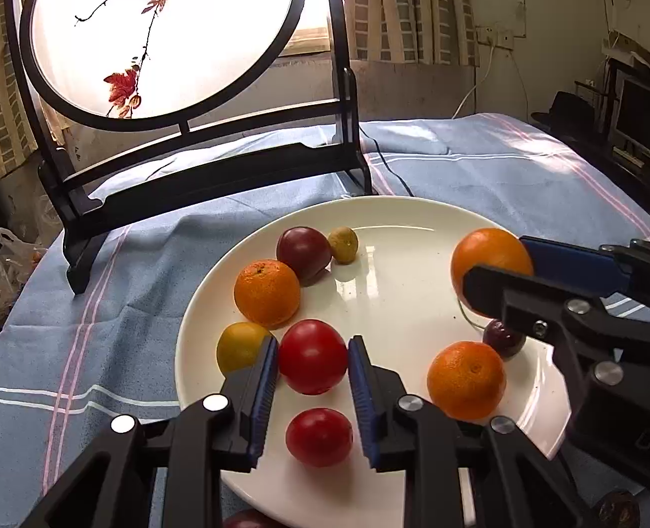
Question: camera to the small red fruit @ (318, 436) distance pls
In centimeters, please. Return JSON.
Answer: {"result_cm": 12.2}

Question: Measured from the camera, is the red tomato-like fruit @ (313, 357) farther than the yellow-green fruit @ (240, 347)? Return JSON.
Answer: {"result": false}

Question: Depth of the white plate @ (196, 320) from the viewer, in centimeters? Return JSON.
Answer: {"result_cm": 18.6}

